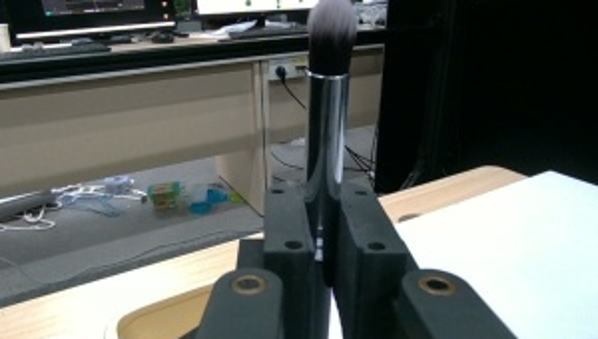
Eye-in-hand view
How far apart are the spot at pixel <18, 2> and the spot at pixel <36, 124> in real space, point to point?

About 0.51 m.

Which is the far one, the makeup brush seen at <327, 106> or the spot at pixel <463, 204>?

The spot at pixel <463, 204>, I'd say.

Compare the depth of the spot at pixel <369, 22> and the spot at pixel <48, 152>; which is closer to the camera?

The spot at pixel <48, 152> is nearer the lens.

